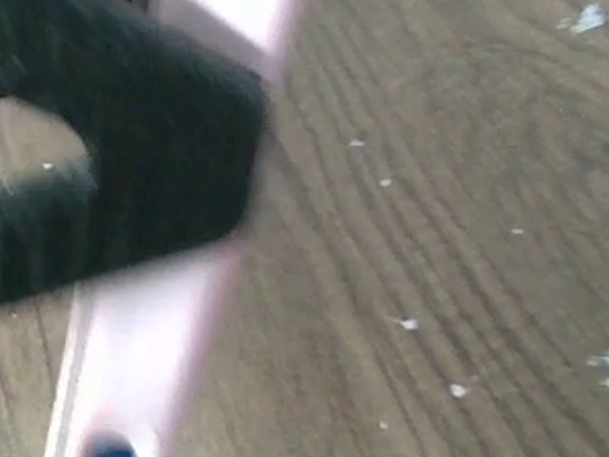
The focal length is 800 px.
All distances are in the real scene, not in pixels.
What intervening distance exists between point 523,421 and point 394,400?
4.6 cm

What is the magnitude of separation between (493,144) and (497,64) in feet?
0.142

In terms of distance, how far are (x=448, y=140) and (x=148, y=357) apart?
301 millimetres

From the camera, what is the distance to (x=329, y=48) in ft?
1.350

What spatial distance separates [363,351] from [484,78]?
140mm

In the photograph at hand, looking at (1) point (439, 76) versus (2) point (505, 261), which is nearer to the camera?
(2) point (505, 261)

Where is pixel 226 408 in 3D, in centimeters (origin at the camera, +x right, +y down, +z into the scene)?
(-3.2, 7.4, 32.4)

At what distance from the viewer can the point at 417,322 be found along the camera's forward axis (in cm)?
32.6

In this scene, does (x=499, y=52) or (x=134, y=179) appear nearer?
(x=134, y=179)

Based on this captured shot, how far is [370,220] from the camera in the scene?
0.355 meters

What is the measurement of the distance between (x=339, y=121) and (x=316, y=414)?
143mm

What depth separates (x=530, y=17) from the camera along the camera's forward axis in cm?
39.2

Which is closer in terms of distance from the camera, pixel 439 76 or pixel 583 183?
pixel 583 183

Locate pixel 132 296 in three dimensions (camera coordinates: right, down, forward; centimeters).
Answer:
(-1.8, 0.7, 8.0)

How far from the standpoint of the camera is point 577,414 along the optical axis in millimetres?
295

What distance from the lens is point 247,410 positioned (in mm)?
321

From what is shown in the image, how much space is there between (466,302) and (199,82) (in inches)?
10.85

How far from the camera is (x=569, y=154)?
1.149ft

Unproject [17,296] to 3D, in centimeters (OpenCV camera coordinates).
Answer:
(-2.4, 0.6, 6.5)

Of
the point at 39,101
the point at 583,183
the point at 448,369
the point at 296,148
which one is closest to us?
the point at 39,101

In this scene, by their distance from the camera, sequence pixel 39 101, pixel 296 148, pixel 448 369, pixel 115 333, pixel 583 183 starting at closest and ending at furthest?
pixel 39 101, pixel 115 333, pixel 448 369, pixel 583 183, pixel 296 148

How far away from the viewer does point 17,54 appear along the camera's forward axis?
57mm

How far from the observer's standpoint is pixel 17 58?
57mm
